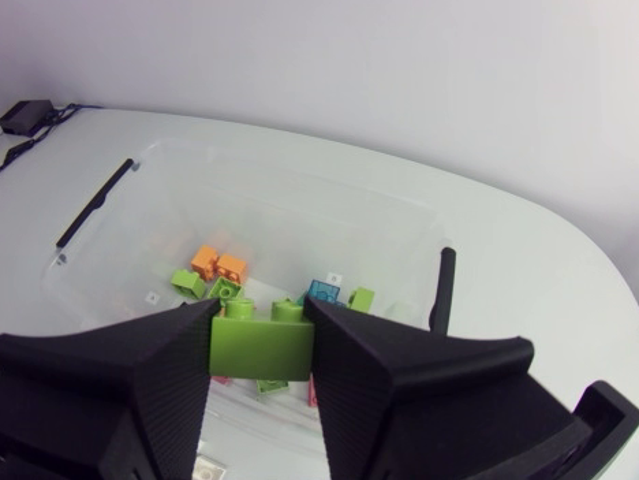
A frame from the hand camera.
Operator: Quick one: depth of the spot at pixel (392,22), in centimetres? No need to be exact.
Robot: 36 centimetres.
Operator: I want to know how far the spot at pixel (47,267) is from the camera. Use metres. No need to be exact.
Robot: 0.17 metres.
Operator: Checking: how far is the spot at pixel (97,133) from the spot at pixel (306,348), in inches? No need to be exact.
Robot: 29 inches.
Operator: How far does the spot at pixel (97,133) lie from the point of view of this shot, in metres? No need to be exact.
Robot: 0.54 metres.
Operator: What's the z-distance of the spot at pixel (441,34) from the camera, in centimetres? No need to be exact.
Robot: 35 centimetres.
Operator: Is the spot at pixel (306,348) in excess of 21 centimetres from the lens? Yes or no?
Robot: No.
